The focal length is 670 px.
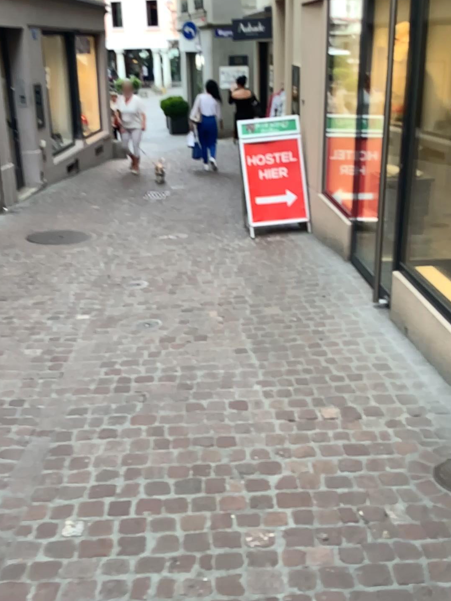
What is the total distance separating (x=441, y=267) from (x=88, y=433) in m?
2.13

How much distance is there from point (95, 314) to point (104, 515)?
7.55 ft

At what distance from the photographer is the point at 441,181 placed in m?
3.92

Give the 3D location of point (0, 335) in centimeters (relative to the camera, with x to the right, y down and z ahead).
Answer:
(-144, 23, 425)

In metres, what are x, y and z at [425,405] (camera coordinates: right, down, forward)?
(0.95, 0.50, 3.22)

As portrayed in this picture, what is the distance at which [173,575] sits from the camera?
2.16 meters

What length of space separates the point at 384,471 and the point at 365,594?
70 centimetres

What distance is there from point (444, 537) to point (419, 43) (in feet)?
9.50

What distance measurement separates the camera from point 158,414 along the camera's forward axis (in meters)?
3.22

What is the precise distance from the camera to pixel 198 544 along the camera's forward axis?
2.30 meters

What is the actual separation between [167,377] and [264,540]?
145 cm

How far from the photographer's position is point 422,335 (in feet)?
12.3

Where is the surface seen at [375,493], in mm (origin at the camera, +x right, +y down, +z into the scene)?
(562, 725, 2547)

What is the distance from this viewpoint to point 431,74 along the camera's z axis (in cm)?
392

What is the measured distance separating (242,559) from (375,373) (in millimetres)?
1603

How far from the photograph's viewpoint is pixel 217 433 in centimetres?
303

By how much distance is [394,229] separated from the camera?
14.7 feet

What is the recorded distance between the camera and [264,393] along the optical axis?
11.2ft
